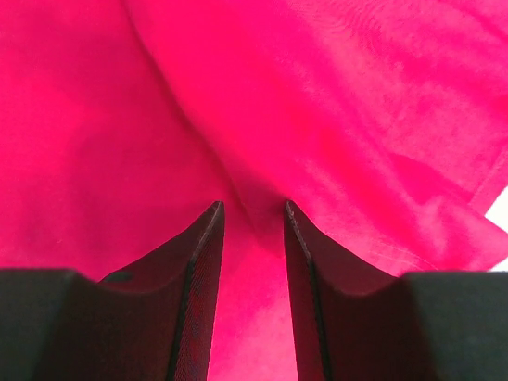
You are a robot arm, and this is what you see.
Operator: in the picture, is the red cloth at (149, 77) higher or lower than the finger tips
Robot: Higher.
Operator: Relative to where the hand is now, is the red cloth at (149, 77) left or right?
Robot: Left.
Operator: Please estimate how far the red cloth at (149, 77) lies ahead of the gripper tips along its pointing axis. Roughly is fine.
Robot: 0.03 metres.
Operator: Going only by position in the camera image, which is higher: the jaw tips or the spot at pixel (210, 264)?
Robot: The jaw tips.
